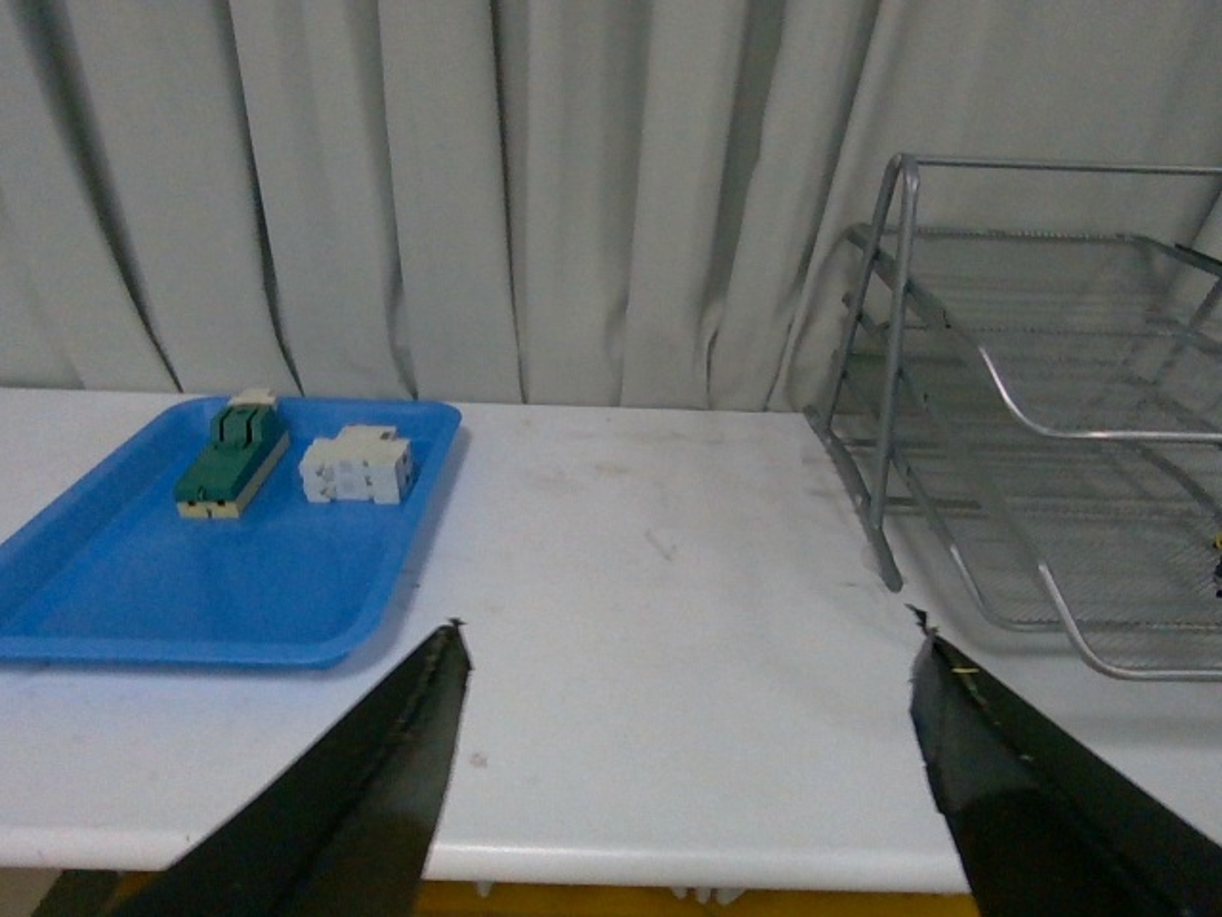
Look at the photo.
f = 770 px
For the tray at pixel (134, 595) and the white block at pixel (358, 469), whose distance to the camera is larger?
white block
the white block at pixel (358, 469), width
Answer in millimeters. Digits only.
83
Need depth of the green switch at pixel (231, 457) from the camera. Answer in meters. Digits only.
0.581
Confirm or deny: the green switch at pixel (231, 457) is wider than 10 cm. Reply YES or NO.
NO.
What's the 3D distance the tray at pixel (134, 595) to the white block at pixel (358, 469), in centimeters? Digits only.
16.6
